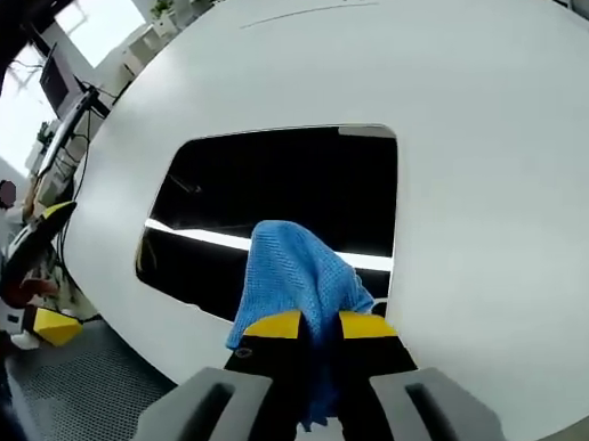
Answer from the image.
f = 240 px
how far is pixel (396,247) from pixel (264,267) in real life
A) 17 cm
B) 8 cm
B
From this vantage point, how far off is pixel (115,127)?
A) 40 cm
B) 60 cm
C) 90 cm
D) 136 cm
A
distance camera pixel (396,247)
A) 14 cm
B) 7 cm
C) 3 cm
A
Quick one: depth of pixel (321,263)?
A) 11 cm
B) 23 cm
A
